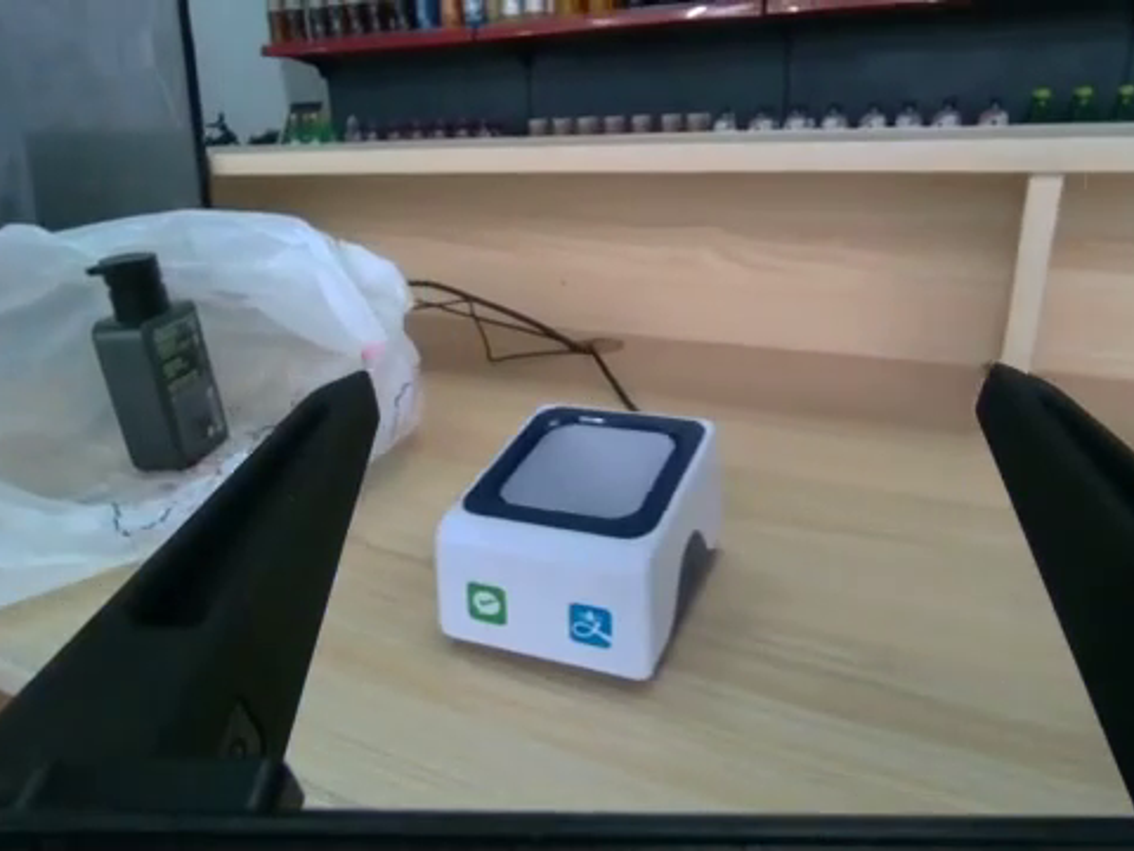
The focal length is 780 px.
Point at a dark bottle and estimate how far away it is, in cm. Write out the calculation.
Location: (150, 341)
Endpoints: (124, 253), (185, 467)
Size in the image = √((185 − 124)² + (467 − 253)²) = 223 px
True size ≈ 13.8 cm
Depth = focal length × true size / size in the image = 780 × 13.8 / 223 = 48.3 cm
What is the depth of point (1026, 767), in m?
0.26
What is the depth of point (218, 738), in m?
0.07
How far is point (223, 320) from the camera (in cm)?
56.4
